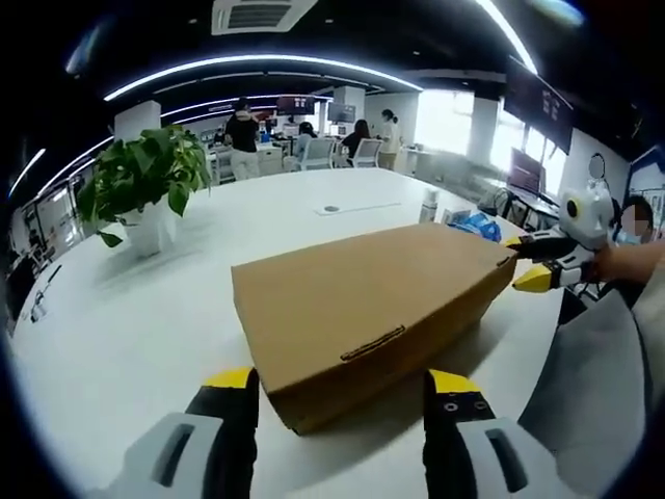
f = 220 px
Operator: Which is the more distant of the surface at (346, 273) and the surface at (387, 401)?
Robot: the surface at (387, 401)
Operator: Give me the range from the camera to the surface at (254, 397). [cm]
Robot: about 8.4 centimeters
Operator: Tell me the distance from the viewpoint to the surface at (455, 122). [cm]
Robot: about 350.3 centimeters
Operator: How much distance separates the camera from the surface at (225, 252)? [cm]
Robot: about 39.3 centimeters
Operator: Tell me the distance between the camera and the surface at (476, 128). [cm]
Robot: about 321.9 centimeters
